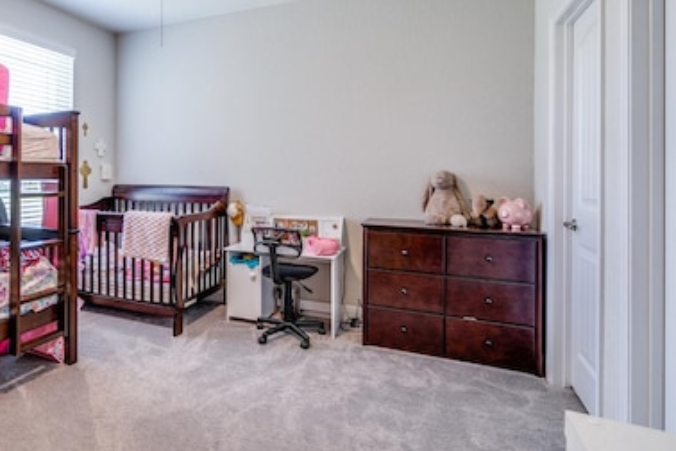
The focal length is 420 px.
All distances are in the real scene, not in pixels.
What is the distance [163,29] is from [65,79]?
1.07 meters

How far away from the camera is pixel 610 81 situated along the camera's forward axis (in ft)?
5.70

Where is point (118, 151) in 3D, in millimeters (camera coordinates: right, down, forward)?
(-2318, -779, 3943)

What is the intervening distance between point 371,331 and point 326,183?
121 cm

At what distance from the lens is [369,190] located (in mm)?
3465

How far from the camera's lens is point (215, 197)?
3679 mm

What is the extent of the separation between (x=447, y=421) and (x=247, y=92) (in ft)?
9.23

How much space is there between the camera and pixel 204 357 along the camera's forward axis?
104 inches

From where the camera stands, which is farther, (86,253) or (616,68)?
(86,253)

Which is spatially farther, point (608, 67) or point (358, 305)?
point (358, 305)

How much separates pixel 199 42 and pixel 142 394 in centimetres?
303

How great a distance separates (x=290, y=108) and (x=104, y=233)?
1.85 meters

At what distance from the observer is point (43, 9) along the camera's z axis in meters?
2.95

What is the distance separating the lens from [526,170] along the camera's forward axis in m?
3.20

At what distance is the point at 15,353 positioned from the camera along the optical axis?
6.48 feet

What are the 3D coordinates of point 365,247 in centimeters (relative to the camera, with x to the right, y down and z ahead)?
(14, 13, 297)

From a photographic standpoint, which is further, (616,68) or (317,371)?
(317,371)

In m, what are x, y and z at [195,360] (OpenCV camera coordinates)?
(-0.91, 0.83, 2.57)

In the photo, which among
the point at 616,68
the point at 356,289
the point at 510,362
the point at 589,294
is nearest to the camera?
the point at 616,68

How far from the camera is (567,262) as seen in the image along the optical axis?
2652 mm

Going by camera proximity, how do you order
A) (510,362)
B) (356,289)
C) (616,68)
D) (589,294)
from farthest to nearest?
(356,289), (510,362), (589,294), (616,68)

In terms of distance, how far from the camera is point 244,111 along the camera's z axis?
11.8ft

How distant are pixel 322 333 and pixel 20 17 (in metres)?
3.46
